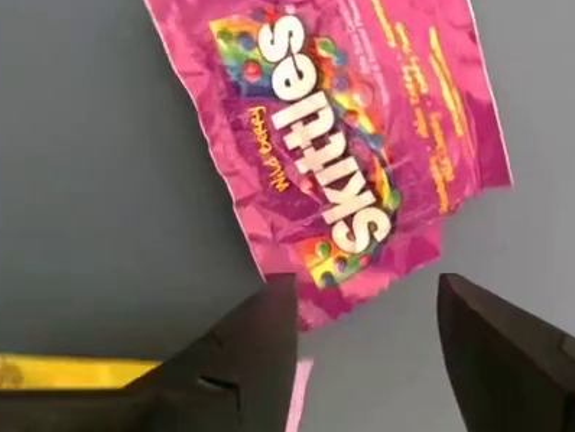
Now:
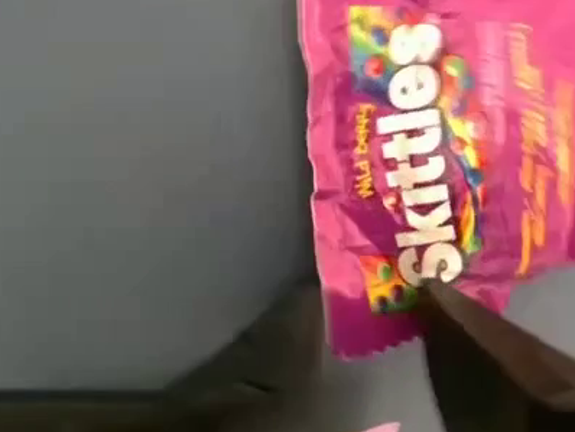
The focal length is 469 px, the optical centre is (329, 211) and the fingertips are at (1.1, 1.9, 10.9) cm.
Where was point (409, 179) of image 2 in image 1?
[318, 162]
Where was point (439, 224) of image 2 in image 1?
[358, 192]
